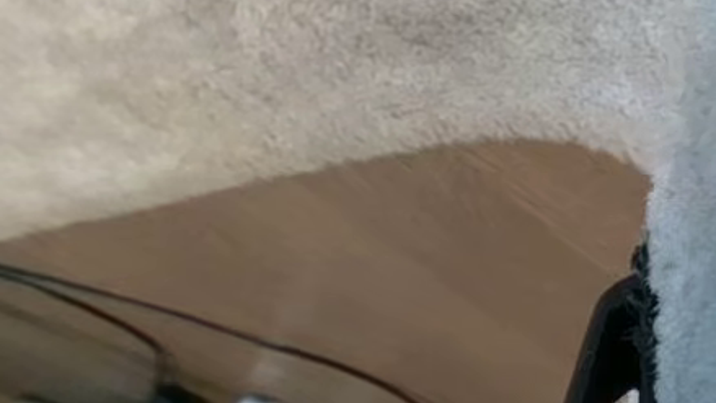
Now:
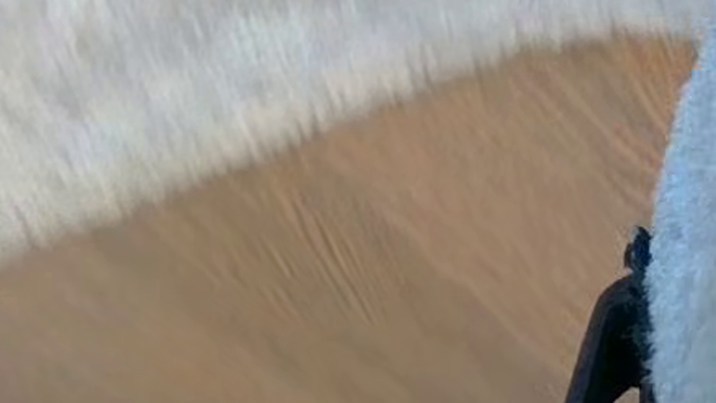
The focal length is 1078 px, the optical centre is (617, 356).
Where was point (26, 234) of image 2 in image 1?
[252, 170]
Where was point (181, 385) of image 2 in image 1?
[384, 289]
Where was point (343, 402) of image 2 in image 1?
[510, 324]
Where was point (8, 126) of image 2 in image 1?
[227, 106]
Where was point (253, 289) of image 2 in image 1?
[421, 236]
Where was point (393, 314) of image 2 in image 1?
[533, 273]
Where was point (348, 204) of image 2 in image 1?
[479, 192]
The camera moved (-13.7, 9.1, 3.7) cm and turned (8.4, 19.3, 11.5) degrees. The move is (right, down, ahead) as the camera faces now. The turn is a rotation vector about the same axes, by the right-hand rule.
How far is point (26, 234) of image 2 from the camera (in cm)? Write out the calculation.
Match in image 1: (252, 170)
Lens distortion: small
Corrected for the turn = (252, 170) rotated by (-8.4, -19.3, -11.5) degrees = (-238, 441)
Shift in x = -238 - 26 = -264 px
Pixels from centre = -238 - 617 = -855 px
Depth = (focal length · move right - pixels from centre · move ahead) / shift = (1078 · (-13.7) - (-855) · 3.7) / (-264) = (-14768.6 - (-3163.5)) / (-264) = -11605.1 / (-264) = 44.0 cm
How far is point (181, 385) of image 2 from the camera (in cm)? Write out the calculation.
Match in image 1: (384, 289)
Lens distortion: small
Corrected for the turn = (384, 289) rotated by (-8.4, -19.3, -11.5) degrees = (-37, 545)
Shift in x = -37 - 181 = -218 px
Pixels from centre = -37 - 617 = -654 px
Depth = (focal length · move right - pixels from centre · move ahead) / shift = (1078 · (-13.7) - (-654) · 3.7) / (-218) = (-14768.6 - (-2419.8)) / (-218) = -12348.8 / (-218) = 56.6 cm
